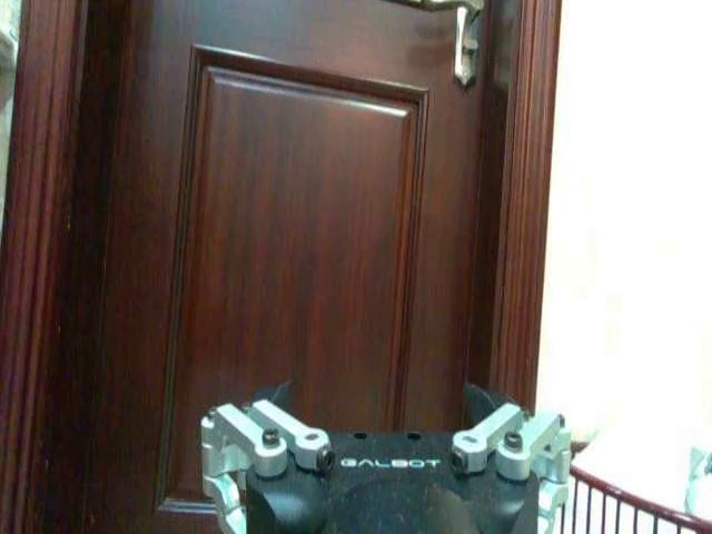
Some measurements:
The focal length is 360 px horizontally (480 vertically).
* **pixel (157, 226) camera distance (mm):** 632
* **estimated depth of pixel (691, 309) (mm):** 652
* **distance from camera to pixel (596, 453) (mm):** 619
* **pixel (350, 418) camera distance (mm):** 678
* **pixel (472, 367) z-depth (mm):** 667
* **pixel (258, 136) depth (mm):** 661
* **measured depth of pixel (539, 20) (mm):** 611
